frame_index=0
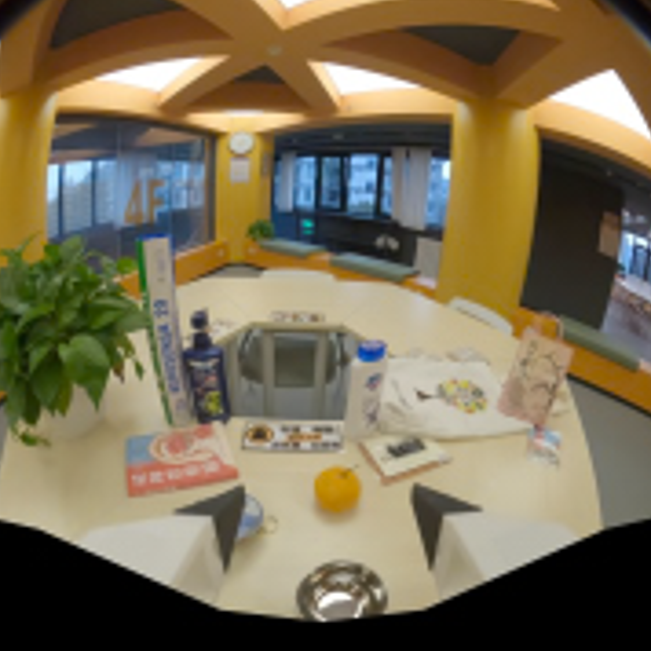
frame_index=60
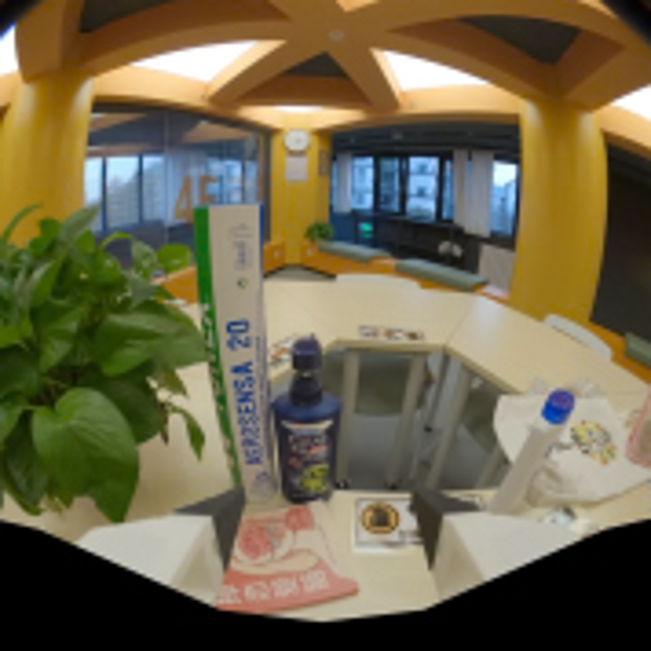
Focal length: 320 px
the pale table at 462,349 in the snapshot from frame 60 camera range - 0.9 metres
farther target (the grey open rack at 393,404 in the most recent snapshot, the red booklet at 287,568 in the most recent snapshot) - The grey open rack
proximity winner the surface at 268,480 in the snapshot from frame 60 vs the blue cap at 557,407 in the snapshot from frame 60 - The blue cap at 557,407 in the snapshot from frame 60
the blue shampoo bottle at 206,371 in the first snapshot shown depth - 0.6 metres
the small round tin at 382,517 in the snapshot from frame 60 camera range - 0.4 metres
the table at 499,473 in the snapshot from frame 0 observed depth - 0.5 metres
